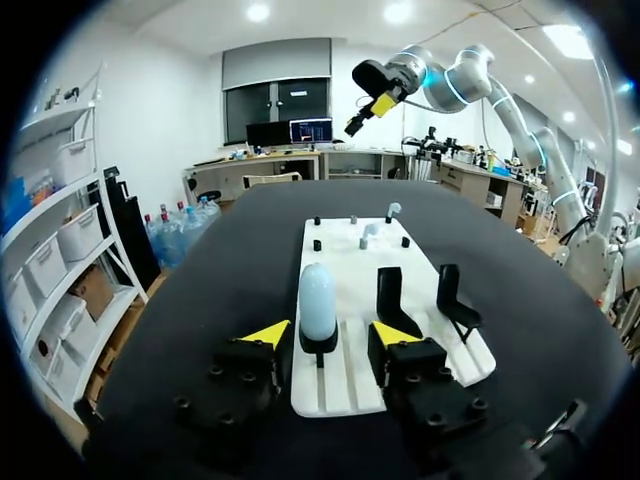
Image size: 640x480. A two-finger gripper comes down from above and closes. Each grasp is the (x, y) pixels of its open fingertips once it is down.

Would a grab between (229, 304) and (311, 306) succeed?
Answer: No

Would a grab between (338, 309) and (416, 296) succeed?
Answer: No

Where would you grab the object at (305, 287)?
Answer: [[285, 316], [350, 317]]

